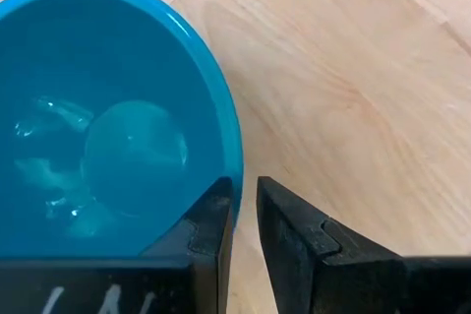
I need to line up with the teal bowl at x=79, y=117. How far sideways (cm)? Left 8.9 cm
